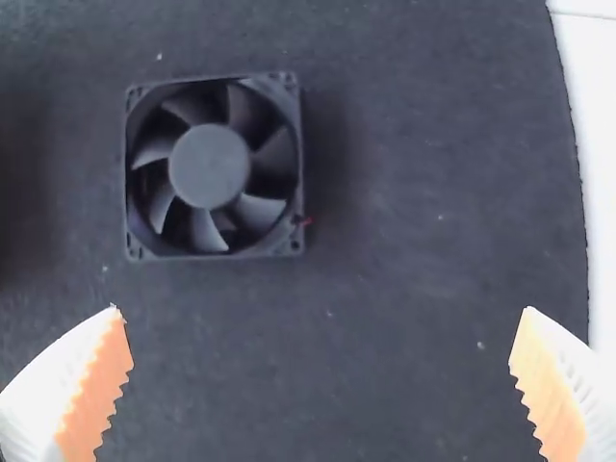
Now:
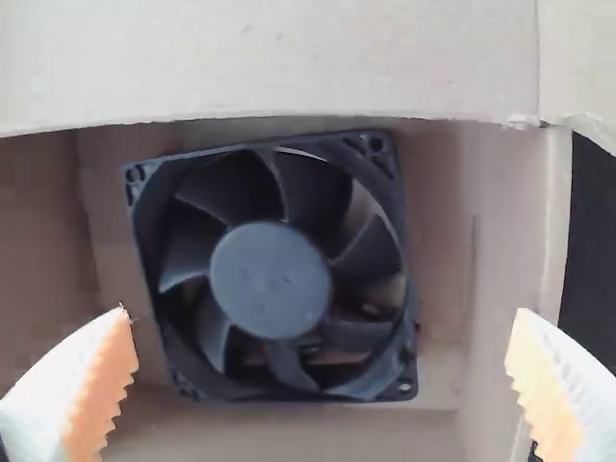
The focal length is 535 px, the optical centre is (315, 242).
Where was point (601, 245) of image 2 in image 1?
[35, 174]
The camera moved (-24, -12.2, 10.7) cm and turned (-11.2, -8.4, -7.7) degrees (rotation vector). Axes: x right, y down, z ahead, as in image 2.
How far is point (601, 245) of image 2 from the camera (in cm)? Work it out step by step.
In image 1: (35, 174)
Lens distortion: too large to triangulate
Depth by eye ≈ 18.8 cm
